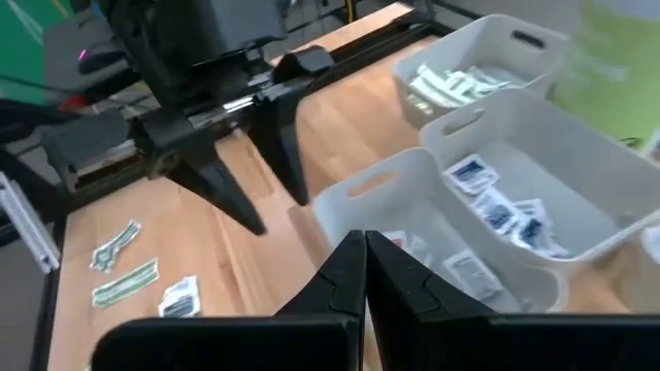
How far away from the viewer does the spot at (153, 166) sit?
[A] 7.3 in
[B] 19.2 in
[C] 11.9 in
A
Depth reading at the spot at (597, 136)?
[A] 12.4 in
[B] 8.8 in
A
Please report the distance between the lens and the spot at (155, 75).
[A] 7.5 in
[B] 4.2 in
A
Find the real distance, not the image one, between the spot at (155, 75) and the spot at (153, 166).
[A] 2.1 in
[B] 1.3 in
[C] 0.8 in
A
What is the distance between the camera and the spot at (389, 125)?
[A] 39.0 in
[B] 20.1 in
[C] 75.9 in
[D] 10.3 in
B
